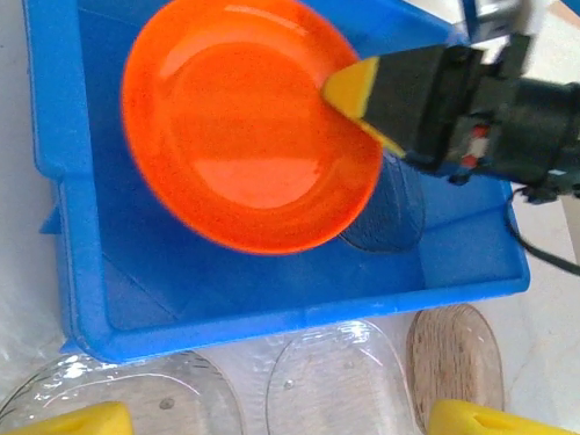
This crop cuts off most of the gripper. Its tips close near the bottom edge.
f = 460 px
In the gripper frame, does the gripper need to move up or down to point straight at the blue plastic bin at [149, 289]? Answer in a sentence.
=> The gripper should go down.
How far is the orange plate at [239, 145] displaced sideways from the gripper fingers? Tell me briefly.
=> Around 21 mm left.
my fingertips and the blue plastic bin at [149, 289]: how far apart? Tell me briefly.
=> Roughly 204 mm.
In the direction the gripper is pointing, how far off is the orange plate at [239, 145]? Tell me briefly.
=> About 191 mm.
